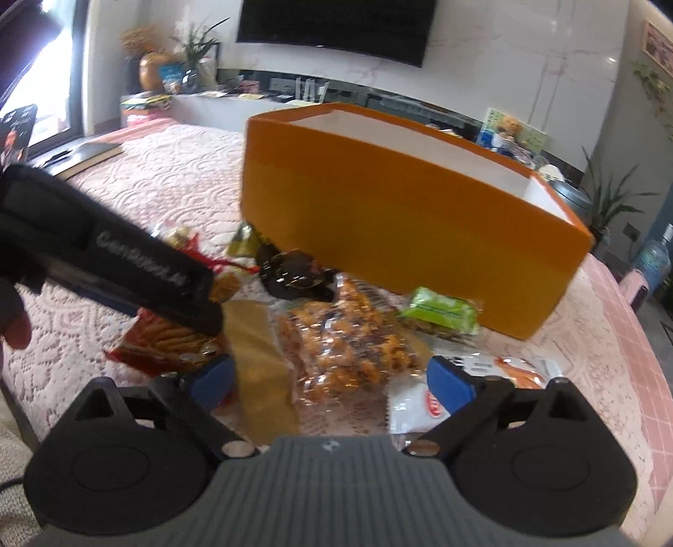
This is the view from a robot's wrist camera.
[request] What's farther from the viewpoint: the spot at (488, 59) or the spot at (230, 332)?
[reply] The spot at (488, 59)
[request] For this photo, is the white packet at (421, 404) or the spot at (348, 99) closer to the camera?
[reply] The white packet at (421, 404)
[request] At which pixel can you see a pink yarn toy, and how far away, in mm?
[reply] Not in this picture
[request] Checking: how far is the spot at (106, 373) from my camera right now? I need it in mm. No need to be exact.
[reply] 161 mm
